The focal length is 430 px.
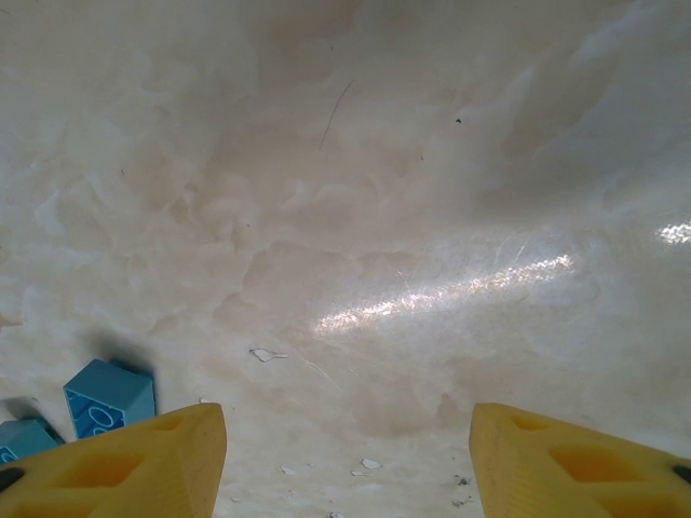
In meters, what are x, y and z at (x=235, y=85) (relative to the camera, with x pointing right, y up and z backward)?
(-0.032, 0.052, -0.123)

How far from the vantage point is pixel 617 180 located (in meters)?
0.108

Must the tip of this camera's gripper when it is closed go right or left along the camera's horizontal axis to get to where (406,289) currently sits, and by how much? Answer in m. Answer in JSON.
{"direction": "right", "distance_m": 0.020}

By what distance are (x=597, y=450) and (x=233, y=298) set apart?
12.9cm

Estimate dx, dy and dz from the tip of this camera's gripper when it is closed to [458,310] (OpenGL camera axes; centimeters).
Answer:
(3.7, 2.0, -4.7)

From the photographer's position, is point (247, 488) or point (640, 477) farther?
point (247, 488)

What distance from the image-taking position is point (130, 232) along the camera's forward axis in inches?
6.39

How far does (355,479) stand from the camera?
203 millimetres

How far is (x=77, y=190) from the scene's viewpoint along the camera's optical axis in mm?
159

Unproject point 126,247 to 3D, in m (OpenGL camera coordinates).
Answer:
(-0.087, 0.006, -0.167)

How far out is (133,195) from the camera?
0.153 meters

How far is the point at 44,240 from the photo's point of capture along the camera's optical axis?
0.582 feet

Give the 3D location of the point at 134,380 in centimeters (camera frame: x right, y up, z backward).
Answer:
(-9.9, -5.5, -19.7)

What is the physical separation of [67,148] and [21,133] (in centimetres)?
2.0

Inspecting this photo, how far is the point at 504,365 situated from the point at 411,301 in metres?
0.040

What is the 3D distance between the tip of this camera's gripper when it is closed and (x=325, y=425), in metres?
0.103

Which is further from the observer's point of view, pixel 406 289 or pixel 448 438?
pixel 448 438

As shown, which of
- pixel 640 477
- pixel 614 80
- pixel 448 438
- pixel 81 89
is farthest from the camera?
pixel 448 438

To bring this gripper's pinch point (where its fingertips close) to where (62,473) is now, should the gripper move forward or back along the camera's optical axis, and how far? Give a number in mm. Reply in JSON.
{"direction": "back", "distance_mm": 30}

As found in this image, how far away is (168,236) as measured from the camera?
0.158 meters

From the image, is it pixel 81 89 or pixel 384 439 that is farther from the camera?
pixel 384 439

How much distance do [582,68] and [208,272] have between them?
0.134 m

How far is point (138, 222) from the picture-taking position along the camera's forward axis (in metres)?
0.159

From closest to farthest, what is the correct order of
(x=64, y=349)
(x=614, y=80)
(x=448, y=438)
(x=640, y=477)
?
(x=640, y=477)
(x=614, y=80)
(x=448, y=438)
(x=64, y=349)

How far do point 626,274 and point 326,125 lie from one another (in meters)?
0.095

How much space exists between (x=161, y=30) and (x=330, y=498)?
21.6 cm

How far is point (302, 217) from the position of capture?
0.139 meters
